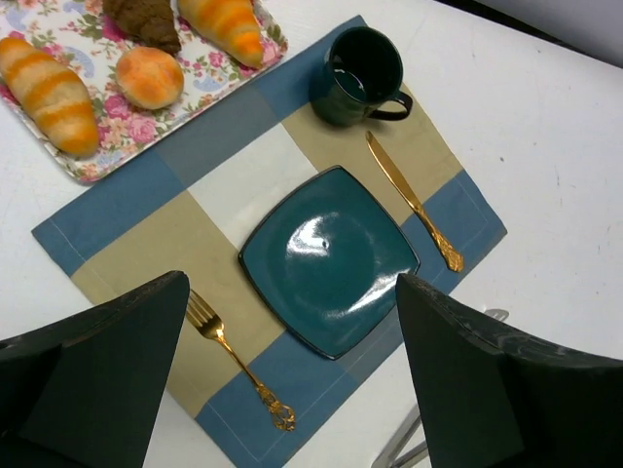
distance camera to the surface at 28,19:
39.6 centimetres.
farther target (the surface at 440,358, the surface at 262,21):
The surface at 262,21.
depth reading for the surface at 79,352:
8.1 centimetres.
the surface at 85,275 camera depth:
39.0 centimetres.
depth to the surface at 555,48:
61.8 centimetres.
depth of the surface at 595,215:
61.3 centimetres.
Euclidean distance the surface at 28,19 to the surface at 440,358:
50.9 centimetres.
